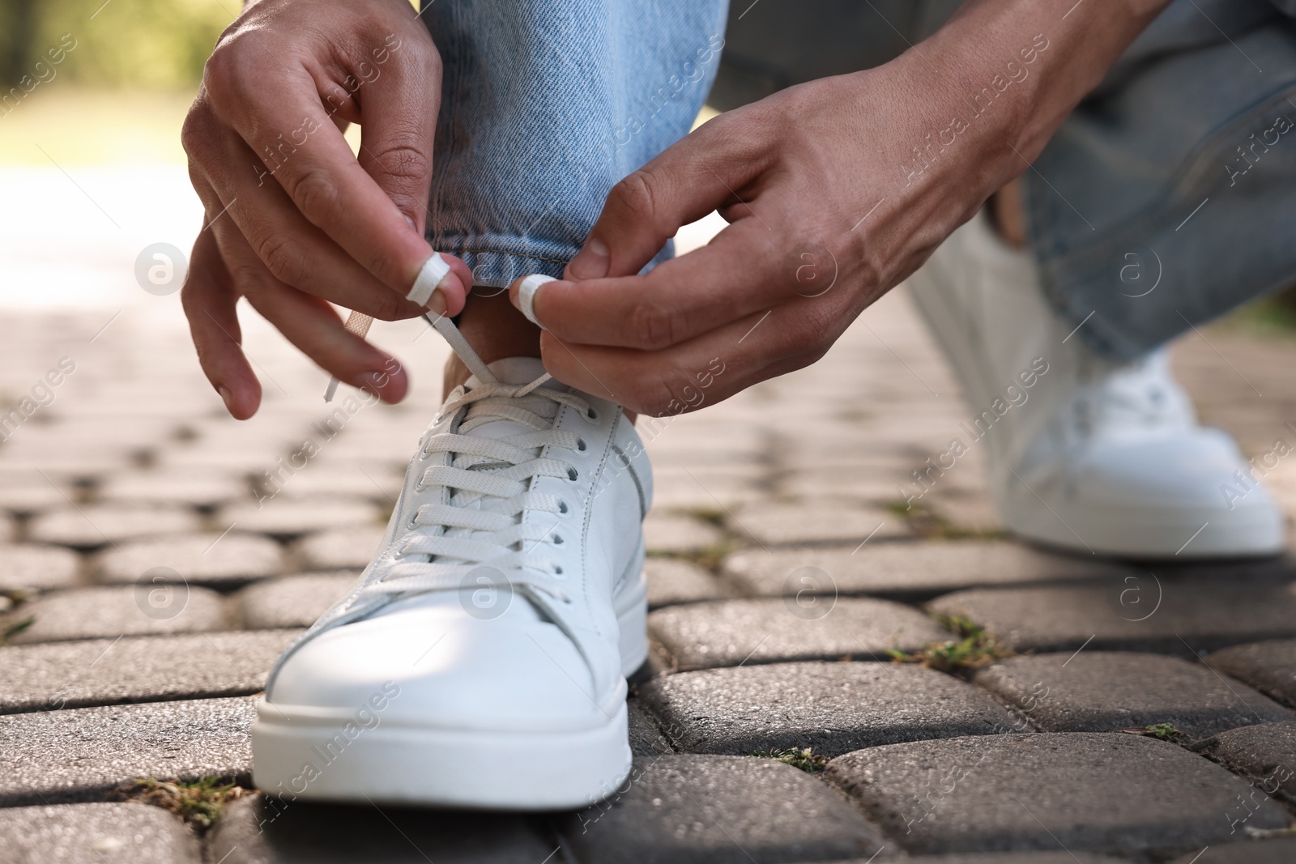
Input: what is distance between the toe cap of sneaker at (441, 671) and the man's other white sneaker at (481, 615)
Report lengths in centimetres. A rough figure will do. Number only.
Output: 3
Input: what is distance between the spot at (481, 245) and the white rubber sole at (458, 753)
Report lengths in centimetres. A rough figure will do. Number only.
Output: 18
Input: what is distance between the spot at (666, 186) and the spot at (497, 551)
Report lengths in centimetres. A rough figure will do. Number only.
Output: 13
